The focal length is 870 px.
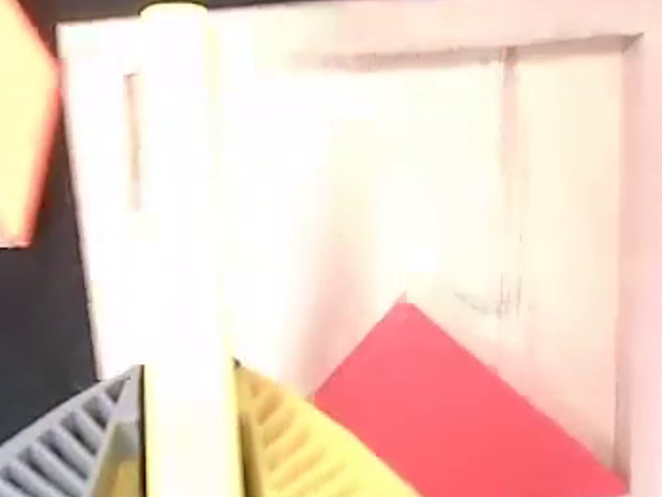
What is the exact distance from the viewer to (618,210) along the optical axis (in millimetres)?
196

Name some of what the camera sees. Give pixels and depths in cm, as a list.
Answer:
- wooden tray (657, 252): 19.7 cm
- red triangle (453, 425): 19.5 cm

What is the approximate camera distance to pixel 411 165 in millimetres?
185

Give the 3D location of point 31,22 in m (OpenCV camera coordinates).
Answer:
(-0.058, -0.044, 0.165)

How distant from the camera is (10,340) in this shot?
0.576ft

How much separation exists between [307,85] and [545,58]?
0.048m

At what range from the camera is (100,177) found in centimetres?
17.1

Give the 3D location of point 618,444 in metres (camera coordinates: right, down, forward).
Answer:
(0.063, 0.044, 0.206)

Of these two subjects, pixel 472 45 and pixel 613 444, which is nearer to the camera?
pixel 472 45

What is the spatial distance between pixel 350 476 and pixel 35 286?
95 millimetres

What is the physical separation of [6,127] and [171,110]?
68mm

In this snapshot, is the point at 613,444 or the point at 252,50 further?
the point at 613,444

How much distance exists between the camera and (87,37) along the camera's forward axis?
166 mm

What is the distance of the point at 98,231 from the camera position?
17.3cm

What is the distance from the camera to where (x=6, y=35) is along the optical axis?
16.4 cm

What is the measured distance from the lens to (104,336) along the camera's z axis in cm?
17.7
